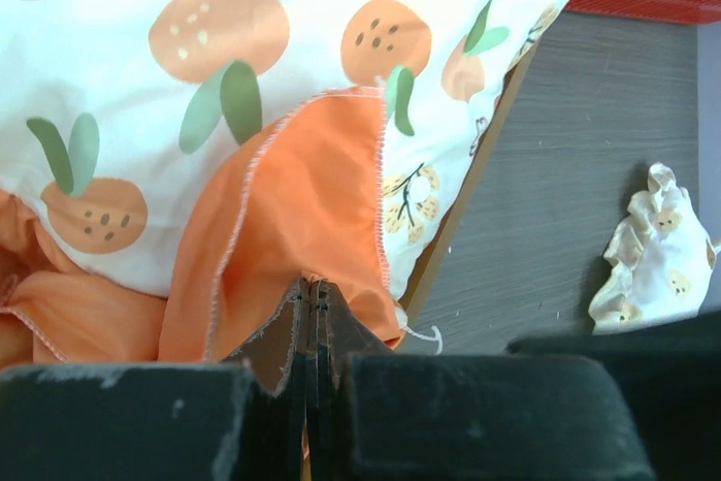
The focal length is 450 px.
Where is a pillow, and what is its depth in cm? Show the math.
Position in the image: (654, 258)
Edges: (610, 240), (709, 285)
Apparent size = sqrt((709 - 610)^2 + (285 - 240)^2) = 109 px
Physical size ≈ 12.6 cm
Distance from the camera = focal length * physical size / apparent size = 450 * 12.6 / 109 = 52.0 cm
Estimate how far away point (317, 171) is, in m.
0.155
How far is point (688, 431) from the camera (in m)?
0.172
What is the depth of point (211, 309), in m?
0.153
